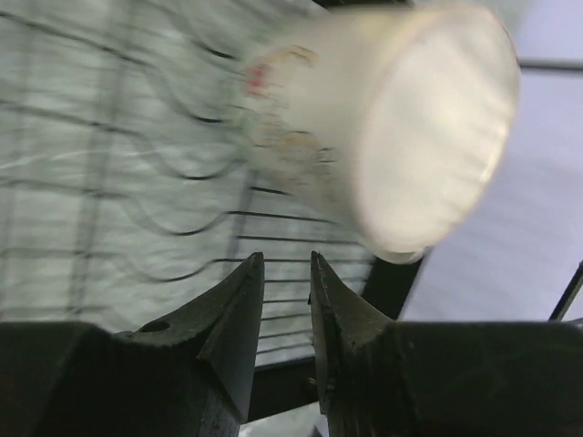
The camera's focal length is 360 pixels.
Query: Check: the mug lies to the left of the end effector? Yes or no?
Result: no
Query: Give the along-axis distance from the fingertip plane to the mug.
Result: 0.03 m.
